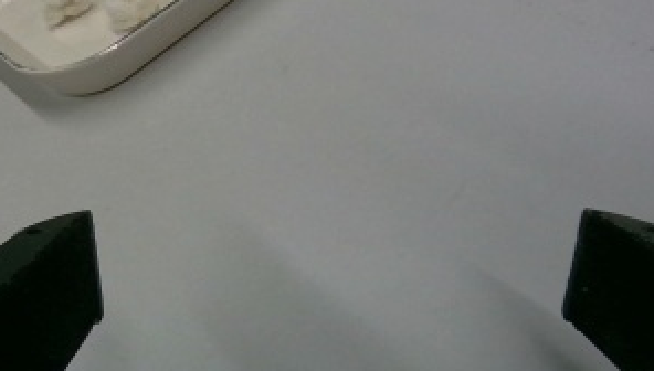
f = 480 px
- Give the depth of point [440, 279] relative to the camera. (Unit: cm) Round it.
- ~12 centimetres
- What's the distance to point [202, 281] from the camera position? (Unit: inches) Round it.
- ~5 inches
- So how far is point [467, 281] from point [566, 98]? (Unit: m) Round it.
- ~0.07 metres
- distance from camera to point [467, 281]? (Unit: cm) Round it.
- ~12 centimetres
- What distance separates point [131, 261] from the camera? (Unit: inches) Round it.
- ~5 inches
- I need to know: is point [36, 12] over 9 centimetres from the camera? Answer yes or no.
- Yes
